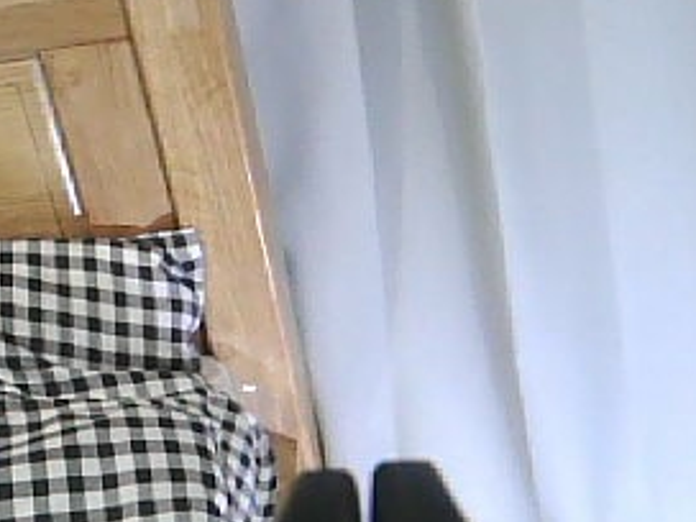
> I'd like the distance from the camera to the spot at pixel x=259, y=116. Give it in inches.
39.1 in
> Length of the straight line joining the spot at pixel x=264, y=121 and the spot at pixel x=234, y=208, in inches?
4.4 in
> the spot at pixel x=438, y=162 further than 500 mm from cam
Yes
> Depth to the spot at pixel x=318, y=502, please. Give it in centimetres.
10.9 cm
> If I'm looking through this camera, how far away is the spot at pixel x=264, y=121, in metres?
0.998 m
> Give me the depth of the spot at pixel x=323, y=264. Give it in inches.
40.9 in
